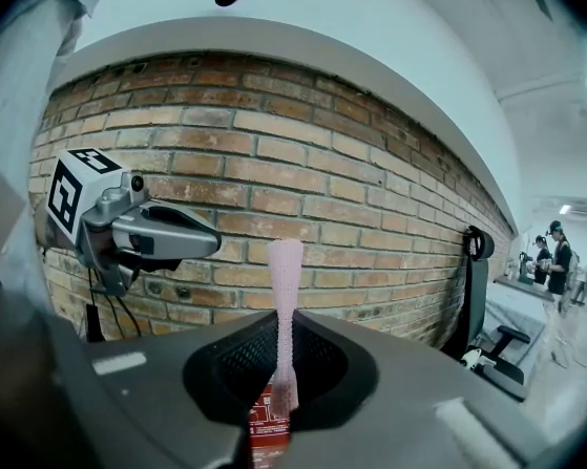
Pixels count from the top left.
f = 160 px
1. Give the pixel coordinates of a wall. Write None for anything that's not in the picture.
[352, 203]
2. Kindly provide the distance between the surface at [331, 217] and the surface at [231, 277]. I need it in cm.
28.1 cm
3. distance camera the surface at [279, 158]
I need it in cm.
34.3 cm
